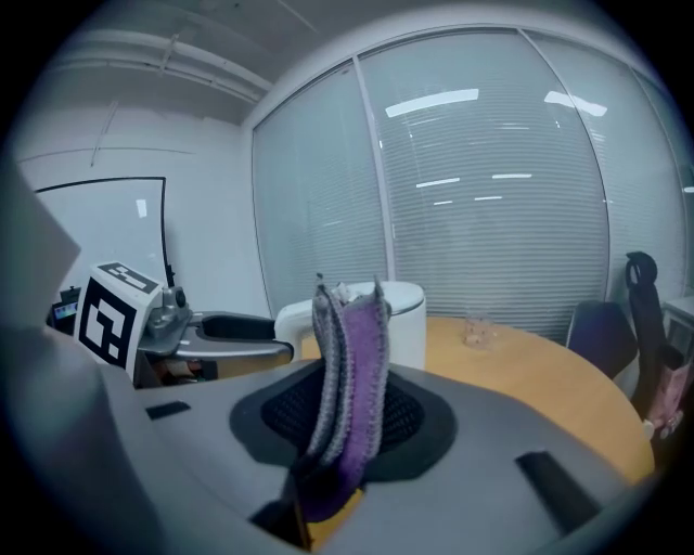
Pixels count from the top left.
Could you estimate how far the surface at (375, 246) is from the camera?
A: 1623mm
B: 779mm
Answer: B
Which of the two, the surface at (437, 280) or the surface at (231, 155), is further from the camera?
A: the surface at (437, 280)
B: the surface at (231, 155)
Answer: B
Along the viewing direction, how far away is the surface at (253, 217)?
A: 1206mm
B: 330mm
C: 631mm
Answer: A
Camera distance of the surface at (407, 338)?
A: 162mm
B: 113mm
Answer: A
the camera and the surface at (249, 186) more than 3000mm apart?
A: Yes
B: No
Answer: B
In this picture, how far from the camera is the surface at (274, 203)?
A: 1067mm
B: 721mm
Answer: A
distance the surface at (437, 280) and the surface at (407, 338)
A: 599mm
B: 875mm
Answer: A
